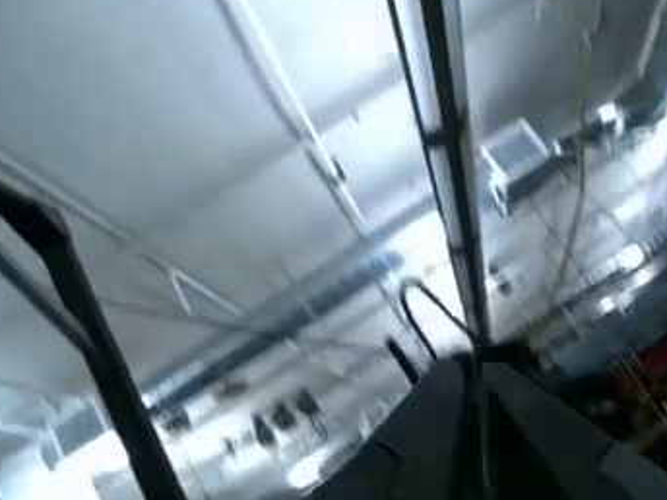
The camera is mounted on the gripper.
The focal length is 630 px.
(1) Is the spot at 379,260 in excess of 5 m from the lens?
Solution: no
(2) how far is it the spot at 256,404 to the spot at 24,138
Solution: 2.35 m
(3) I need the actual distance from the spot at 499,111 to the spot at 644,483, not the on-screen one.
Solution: Looks like 2.73 m.
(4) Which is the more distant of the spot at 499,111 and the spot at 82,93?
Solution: The spot at 499,111, I'd say.
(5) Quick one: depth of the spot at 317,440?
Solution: It's roughly 4.20 m from the lens.
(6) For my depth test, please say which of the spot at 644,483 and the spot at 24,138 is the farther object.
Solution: The spot at 24,138 is further away.
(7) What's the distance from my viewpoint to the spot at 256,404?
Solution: About 3.87 m from the camera.
